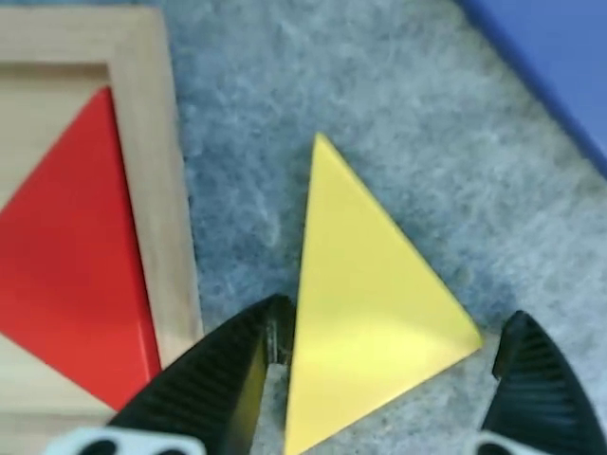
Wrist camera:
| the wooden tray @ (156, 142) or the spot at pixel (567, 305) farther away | The spot at pixel (567, 305) |
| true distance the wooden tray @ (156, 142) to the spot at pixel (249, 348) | 0.050 meters |
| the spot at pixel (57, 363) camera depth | 0.112 meters |
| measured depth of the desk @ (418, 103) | 0.095 meters |
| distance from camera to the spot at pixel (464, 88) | 0.094 meters |
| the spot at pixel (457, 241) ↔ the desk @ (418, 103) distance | 0.036 meters |
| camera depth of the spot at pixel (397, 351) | 0.112 meters |
